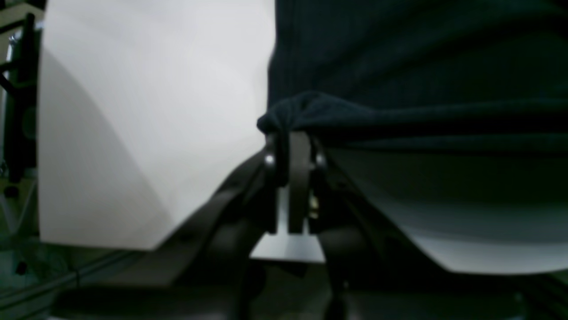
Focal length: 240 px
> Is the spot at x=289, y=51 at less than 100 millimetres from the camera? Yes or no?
no
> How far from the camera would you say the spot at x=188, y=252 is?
56 millimetres
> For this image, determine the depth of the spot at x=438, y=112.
144 millimetres
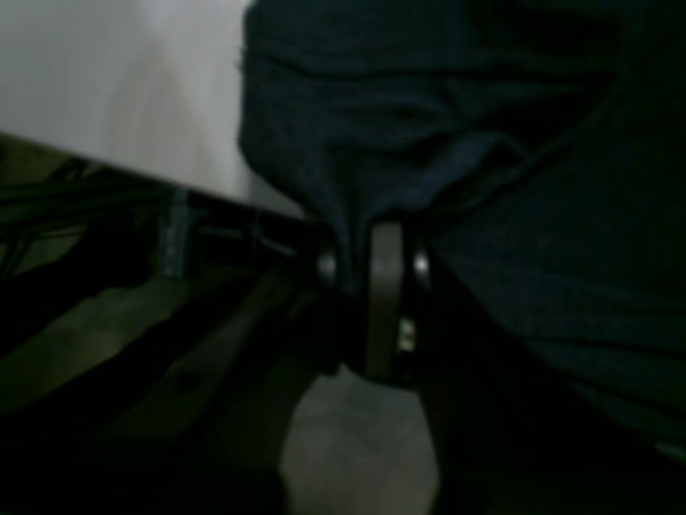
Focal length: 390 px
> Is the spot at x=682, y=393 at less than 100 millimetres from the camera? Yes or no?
no
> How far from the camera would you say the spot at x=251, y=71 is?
119 millimetres
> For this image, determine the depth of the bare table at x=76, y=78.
132 millimetres
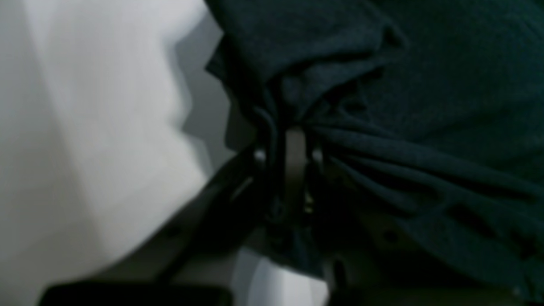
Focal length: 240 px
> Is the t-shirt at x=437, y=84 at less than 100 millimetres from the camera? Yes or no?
no
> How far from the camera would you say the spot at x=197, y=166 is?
114 millimetres
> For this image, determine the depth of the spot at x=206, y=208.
69 millimetres
